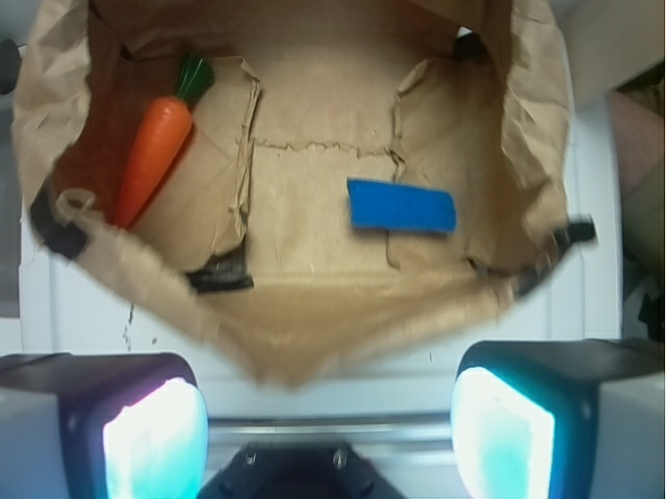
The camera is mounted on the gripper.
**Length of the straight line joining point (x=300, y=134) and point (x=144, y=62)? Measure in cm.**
~12.5 cm

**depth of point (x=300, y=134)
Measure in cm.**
~24.4 cm

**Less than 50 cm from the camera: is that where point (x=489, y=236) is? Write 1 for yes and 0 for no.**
1

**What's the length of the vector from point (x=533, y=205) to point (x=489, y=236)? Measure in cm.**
~8.3 cm

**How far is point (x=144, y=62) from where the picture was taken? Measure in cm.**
~23.8 cm

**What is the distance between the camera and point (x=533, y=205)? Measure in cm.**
~13.9 cm

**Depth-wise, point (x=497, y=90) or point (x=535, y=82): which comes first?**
Point (x=535, y=82)

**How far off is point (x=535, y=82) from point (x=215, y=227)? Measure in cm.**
~19.5 cm

